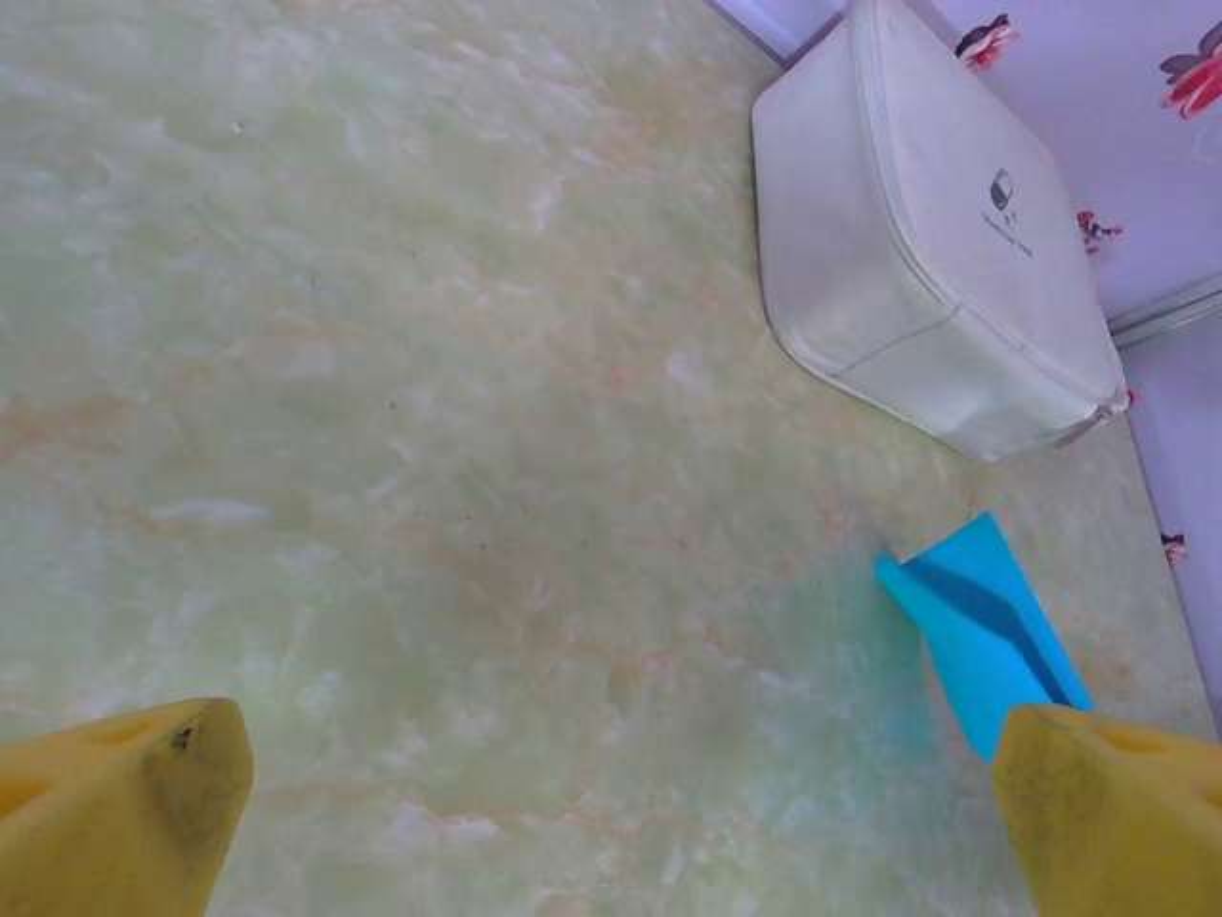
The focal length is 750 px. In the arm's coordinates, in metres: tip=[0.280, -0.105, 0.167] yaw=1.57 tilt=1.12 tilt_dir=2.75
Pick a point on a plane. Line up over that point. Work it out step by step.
Plane: pixel (982, 629)
Spot straight below the gripper: (276, 766)
Error right in the image ≈ 0.279 m
Error up in the image ≈ 0.071 m
Image right, in the arm's axes = (cos(yaw), sin(yaw)) = (cos(1.57), sin(1.57)) = (0.001, 1.000)
Image up, in the arm's axes = (-sin(yaw), cos(yaw)) = (-1.000, 0.001)
Move = error right · image right + error up · image up = 0.279 · (0.001, 1.000) + 0.071 · (-1.000, 0.001) = (-0.071, 0.279) m
Goal = tip + move = (0.280, -0.105) + (-0.071, 0.279) = (0.209, 0.174) m
Length of the move = √((-0.071)² + 0.279²) = 0.288 m
Lined up before the move (within 0.02 m)? 0.288 ≥ 0.02, so no
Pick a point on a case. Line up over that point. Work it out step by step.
Case: pixel (927, 209)
Spot straight below the gripper: (276, 766)
Error right in the image ≈ 0.241 m
Error up in the image ≈ 0.278 m
Image right, in the arm's axes = (cos(yaw), sin(yaw)) = (cos(1.57), sin(1.57)) = (0.001, 1.000)
Image up, in the arm's axes = (-sin(yaw), cos(yaw)) = (-1.000, 0.001)
Move = error right · image right + error up · image up = 0.241 · (0.001, 1.000) + 0.278 · (-1.000, 0.001) = (-0.278, 0.241) m
Goal = tip + move = (0.280, -0.105) + (-0.278, 0.241) = (0.002, 0.136) m
Length of the move = √((-0.278)² + 0.241²) = 0.368 m
Lined up before the move (within 0.02 m)? 0.368 ≥ 0.02, so no
